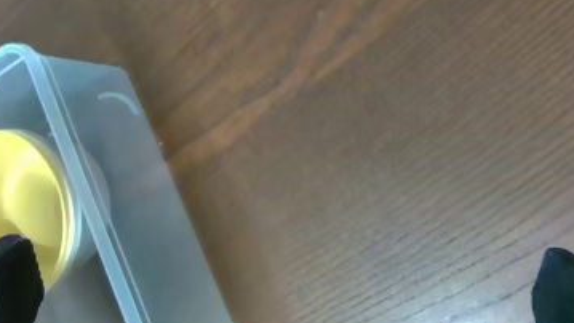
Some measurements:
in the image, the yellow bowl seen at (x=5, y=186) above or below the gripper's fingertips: above
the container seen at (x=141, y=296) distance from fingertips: 22.5 cm
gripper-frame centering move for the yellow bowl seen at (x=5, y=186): 19.5 cm to the left, then 13.8 cm down
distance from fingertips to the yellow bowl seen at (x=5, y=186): 33.2 cm
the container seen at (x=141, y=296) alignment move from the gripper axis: 7.9 cm to the left, then 15.3 cm down
